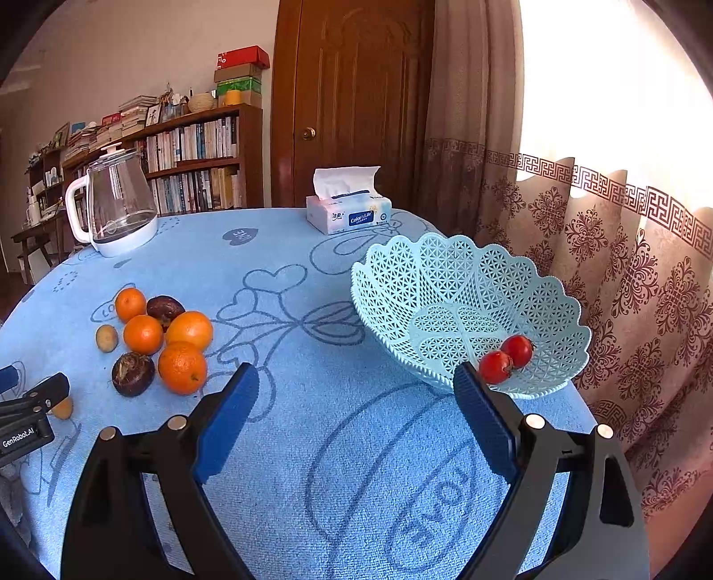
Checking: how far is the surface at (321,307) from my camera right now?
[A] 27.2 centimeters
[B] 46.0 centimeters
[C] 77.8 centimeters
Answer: A
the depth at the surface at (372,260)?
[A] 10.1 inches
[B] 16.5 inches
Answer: A
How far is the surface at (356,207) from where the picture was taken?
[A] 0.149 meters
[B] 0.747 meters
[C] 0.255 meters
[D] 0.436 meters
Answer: D
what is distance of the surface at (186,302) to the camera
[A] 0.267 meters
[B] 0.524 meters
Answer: A
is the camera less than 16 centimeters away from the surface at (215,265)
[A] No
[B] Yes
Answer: A
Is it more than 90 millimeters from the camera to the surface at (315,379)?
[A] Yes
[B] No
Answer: A
